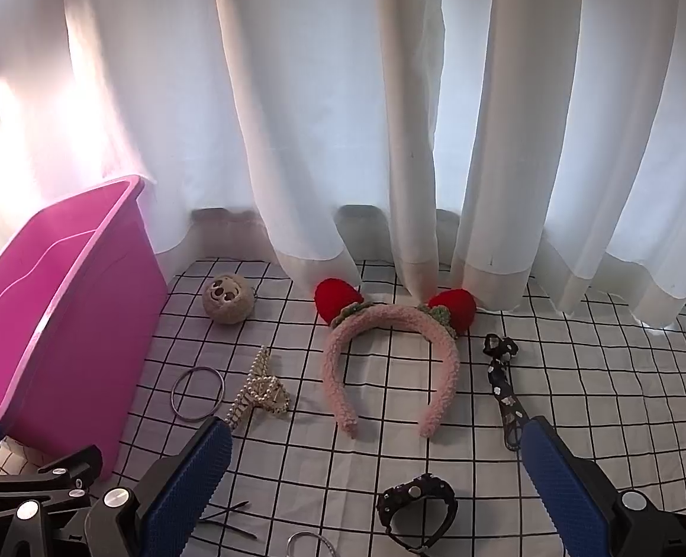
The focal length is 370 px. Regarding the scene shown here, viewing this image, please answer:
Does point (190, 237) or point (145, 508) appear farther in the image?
point (190, 237)

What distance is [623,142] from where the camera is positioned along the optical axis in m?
0.272

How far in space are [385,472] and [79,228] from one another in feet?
1.773

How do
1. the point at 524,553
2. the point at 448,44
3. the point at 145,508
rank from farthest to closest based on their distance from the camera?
1. the point at 448,44
2. the point at 524,553
3. the point at 145,508

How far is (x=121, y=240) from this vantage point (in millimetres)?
375

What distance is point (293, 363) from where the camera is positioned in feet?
1.363

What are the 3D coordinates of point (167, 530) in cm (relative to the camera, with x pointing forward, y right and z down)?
(6.4, -4.4, 5.8)

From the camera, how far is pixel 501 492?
0.283 meters

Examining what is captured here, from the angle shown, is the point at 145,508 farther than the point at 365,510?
No

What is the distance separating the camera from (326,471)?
319 millimetres

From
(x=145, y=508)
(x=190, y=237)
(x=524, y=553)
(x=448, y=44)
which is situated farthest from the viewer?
(x=190, y=237)

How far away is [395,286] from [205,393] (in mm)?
282

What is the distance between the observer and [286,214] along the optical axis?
40.0 cm

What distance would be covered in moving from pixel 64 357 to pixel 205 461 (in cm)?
28.3

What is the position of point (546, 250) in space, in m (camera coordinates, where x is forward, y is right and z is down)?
(0.444, 0.276, -0.046)

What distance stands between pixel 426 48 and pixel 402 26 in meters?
0.035

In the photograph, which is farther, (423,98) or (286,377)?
(286,377)

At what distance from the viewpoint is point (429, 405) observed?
0.362 m

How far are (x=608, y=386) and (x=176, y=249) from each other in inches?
24.67

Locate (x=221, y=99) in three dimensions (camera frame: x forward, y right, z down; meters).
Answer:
(0.407, -0.156, -0.231)

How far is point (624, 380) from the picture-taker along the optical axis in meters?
0.347

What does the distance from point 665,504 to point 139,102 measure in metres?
0.763

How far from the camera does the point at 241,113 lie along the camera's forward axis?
320 millimetres
